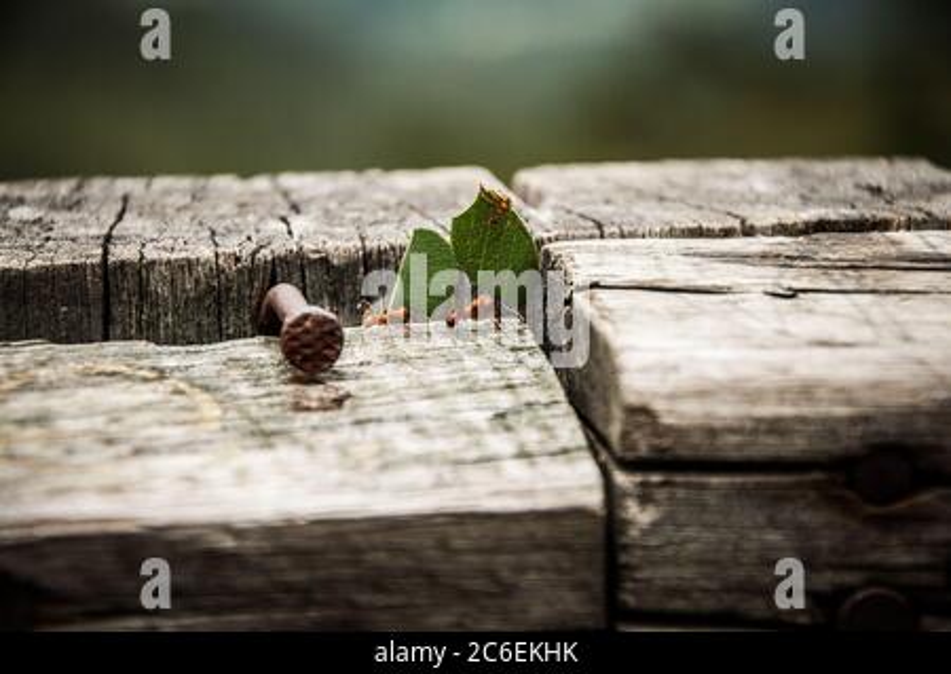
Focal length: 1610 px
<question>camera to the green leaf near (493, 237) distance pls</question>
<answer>Looks like 0.30 metres.</answer>
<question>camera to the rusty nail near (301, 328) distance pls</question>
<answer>Looks like 0.27 metres.</answer>
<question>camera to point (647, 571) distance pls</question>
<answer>Looks like 0.24 metres.</answer>
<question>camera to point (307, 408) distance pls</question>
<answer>Looks like 0.25 metres.</answer>
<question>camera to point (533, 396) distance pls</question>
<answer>Looks like 0.26 metres.</answer>
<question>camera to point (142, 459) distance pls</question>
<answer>Looks like 0.24 metres.</answer>
